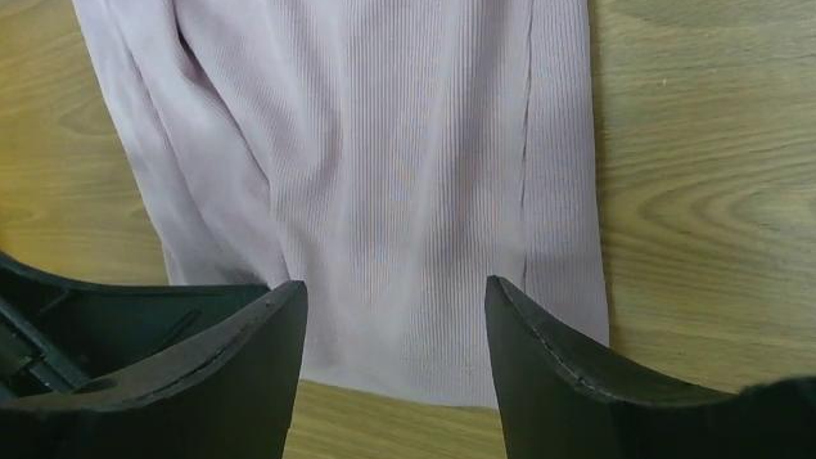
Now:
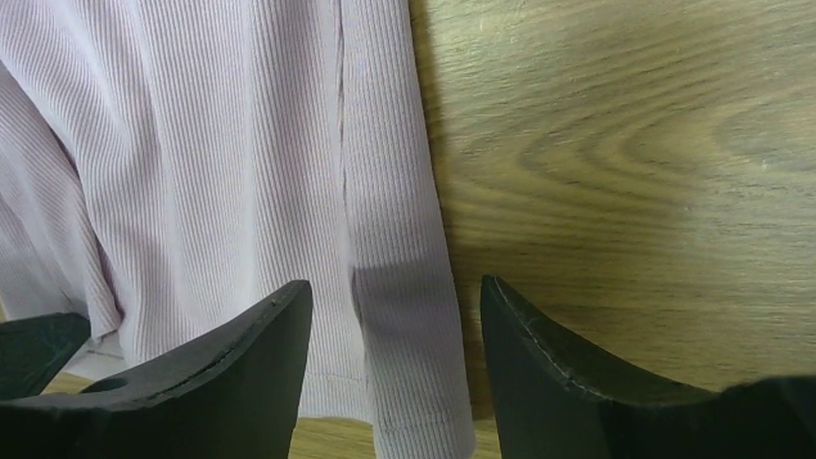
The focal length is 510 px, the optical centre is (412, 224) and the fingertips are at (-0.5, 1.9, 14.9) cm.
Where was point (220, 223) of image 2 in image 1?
[388, 231]
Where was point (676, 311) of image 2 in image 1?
[765, 346]
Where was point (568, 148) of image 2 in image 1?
[683, 205]
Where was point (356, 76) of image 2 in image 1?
[541, 112]
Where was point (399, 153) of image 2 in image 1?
[574, 180]
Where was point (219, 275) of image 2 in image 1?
[378, 274]
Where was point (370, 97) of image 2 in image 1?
[551, 130]
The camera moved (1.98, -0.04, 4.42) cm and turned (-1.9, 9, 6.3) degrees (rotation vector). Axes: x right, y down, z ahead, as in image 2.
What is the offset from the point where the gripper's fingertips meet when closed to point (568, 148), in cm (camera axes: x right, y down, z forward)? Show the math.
In image 1: (683, 205)
Lens distortion: small
Without the rotation = (683, 205) rotated by (1.9, -9, -6.3) degrees = (584, 166)
Disparity in y = 166 − 148 = 18 px
Pixels from centre = 166 − 224 = -58 px
Depth = (focal length × move down − pixels from centre × move ahead) / disparity = (510 × (-0.04) − (-58) × 4.42) / 18 = (-20.4 − (-256.36)) / 18 = 235.96 / 18 = 13.1 cm
Right of the camera = (x − centre x) × depth / focal length = (568 − 412) × 13.1 / 510 = 4.0 cm
Down from the camera = (y − centre y) × depth / focal length = (148 − 224) × 13.1 / 510 = -2.0 cm
Offset = (right, down, depth) − fingertips = (4.0, -2.0, 13.1) − (-0.5, 1.9, 14.9) = (4.5, -3.9, -1.8) cm
Is that point where the fingertips would close? no
